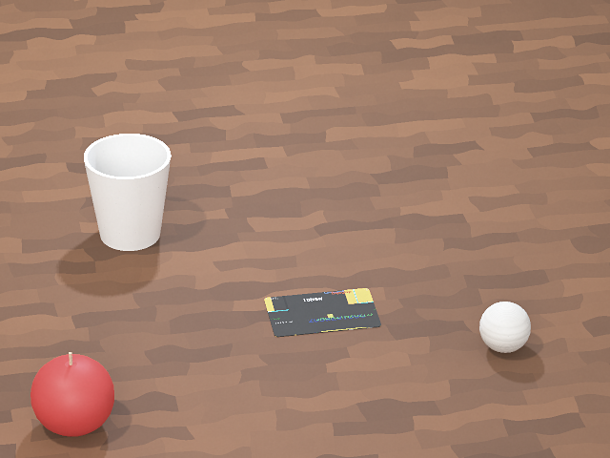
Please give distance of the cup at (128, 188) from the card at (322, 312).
Roughly 0.6 feet
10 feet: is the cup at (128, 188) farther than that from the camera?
No
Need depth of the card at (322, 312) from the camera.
Roughly 6.1 feet
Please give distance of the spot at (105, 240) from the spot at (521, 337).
Roughly 1.2 feet
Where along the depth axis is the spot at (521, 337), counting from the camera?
Roughly 5.9 feet
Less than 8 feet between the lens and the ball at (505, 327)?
Yes
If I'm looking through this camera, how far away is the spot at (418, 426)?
Roughly 5.7 feet
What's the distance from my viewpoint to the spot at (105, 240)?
Roughly 6.3 feet
